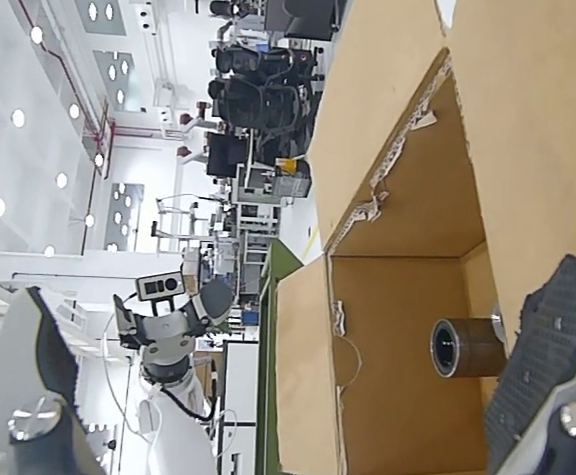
Of the spot at 127,25 and the spot at 238,368, the one farther from the camera is the spot at 127,25.
The spot at 131,167 has a depth from the camera of 7.75m.
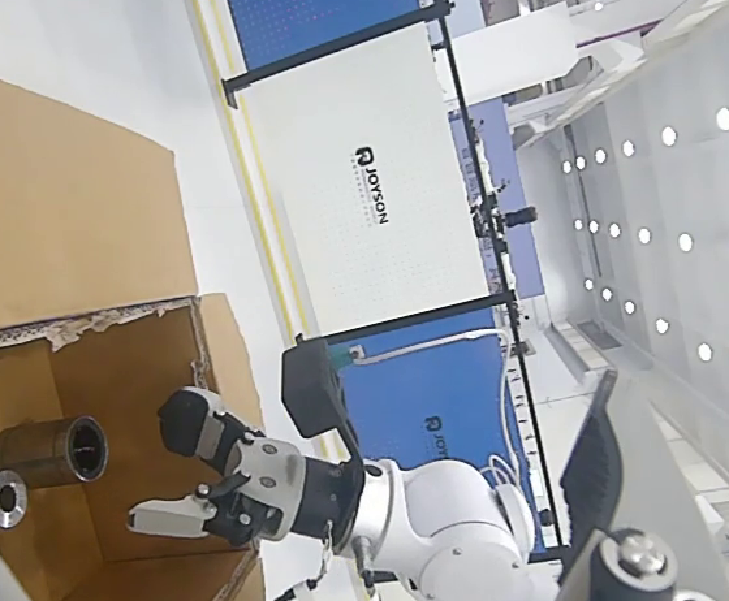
Of the spot at 684,47 and the spot at 322,264, the one farther from the camera is the spot at 684,47.
The spot at 428,389 has a depth from the camera of 3.31m.
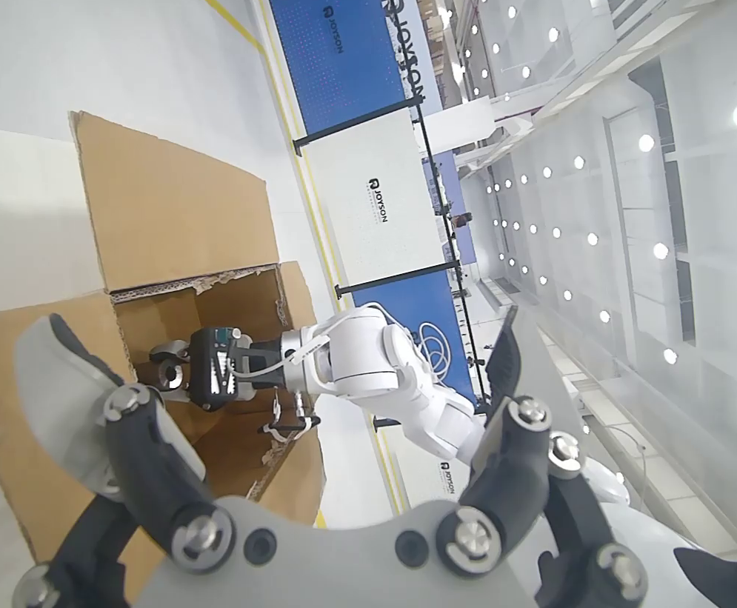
Of the spot at 636,215 and the spot at 207,38, the one farther from the camera is the spot at 636,215.
The spot at 104,304 has a depth from the camera of 0.21m.
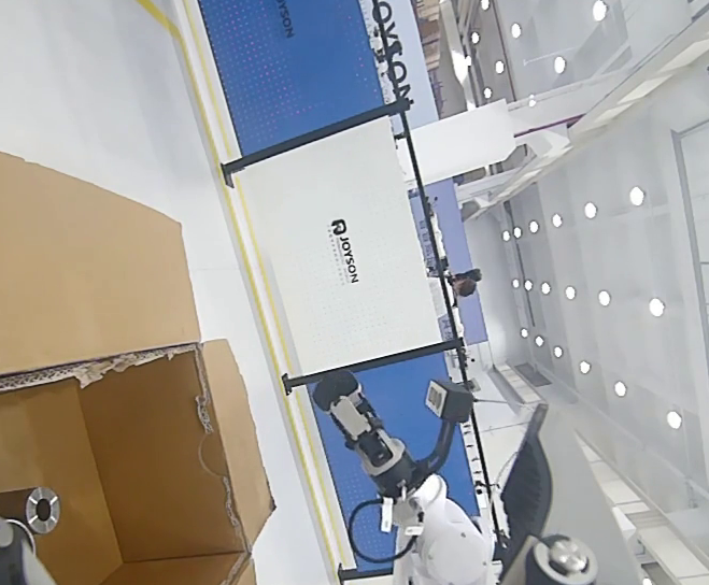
Of the spot at 93,345 and the spot at 657,74, the one farther from the camera is the spot at 657,74.
The spot at 477,491 has a depth from the camera of 3.26m.
